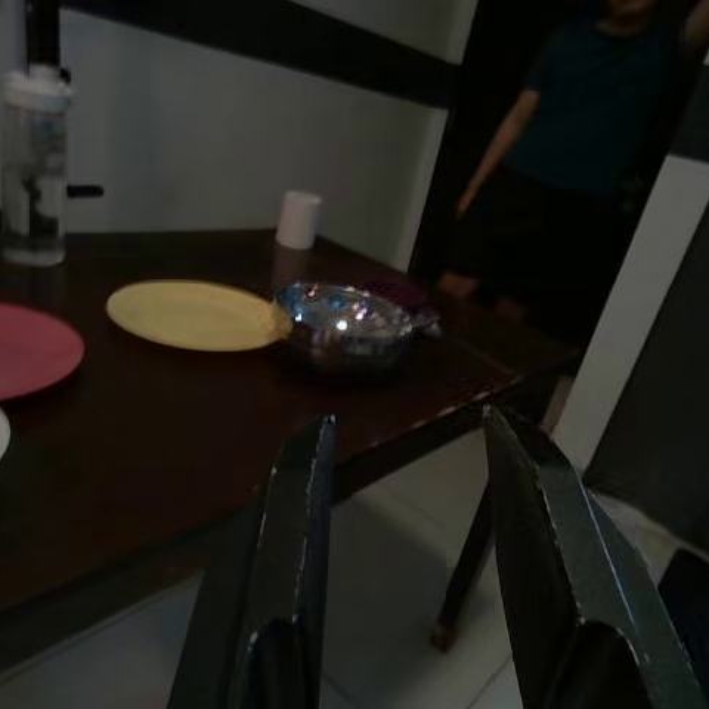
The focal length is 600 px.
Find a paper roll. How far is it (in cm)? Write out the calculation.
Location: (300, 206)
Edge pixels: (281, 217), (316, 223)
Size in pixels = √((316 − 281)² + (223 − 217)²) = 36 px
Actual size ≈ 6.6 cm
Distance = focal length × actual size / size in pixels = 600 × 6.6 / 36 = 110.0 cm
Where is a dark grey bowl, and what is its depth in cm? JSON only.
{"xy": [370, 343], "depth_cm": 60.8}
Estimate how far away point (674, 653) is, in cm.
6.1
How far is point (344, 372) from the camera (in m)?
0.62
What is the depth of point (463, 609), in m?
1.11
